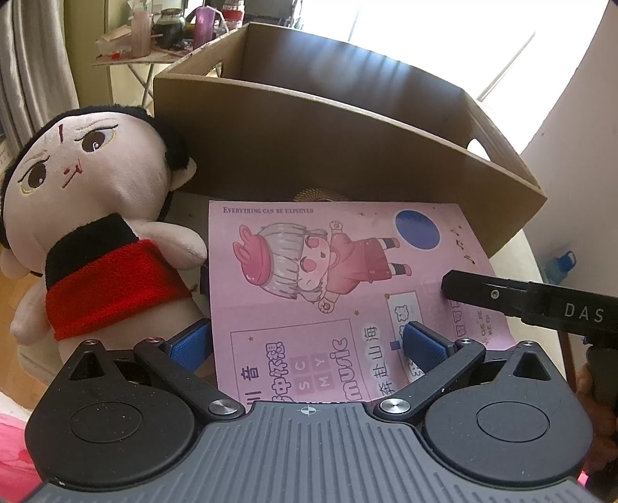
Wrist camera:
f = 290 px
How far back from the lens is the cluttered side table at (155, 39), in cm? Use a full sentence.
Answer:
Along the camera's viewing axis, the cluttered side table at (155, 39) is 64.5 centimetres out.
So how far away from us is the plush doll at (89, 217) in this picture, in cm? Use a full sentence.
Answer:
From where the picture was taken, the plush doll at (89, 217) is about 12.4 centimetres away.
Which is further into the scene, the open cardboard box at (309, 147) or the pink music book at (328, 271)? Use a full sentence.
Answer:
When the open cardboard box at (309, 147) and the pink music book at (328, 271) are compared by camera distance, the farther is the open cardboard box.
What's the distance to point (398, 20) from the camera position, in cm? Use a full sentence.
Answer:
The distance between the lens and point (398, 20) is 164.9 centimetres.
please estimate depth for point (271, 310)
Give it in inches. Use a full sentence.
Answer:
Along the camera's viewing axis, point (271, 310) is 5.4 inches out.
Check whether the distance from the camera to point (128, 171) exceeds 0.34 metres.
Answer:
No
